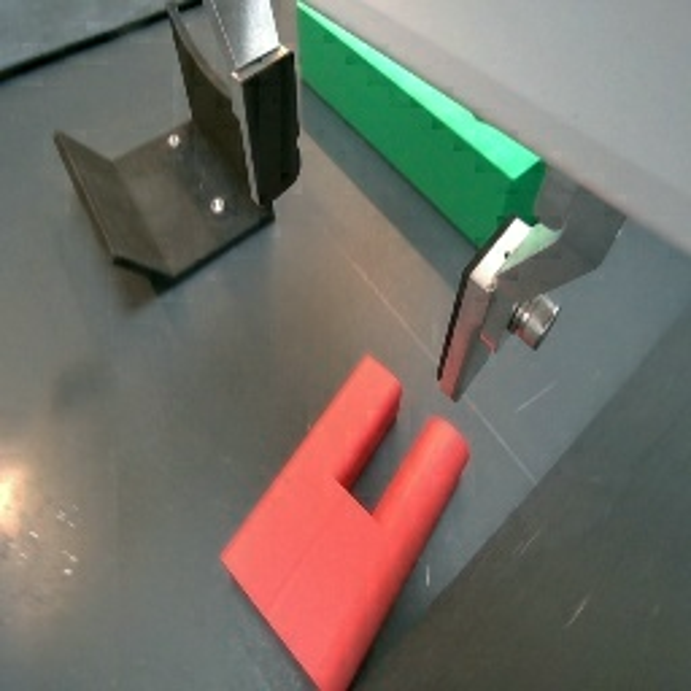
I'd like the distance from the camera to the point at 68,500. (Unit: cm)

21.0 cm

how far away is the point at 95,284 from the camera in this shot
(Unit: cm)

27.7 cm

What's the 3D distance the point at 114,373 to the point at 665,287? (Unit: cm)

34.1 cm

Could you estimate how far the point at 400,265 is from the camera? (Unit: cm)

27.8 cm

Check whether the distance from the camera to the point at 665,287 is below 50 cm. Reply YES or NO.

YES

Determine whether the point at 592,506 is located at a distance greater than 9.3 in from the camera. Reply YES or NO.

NO

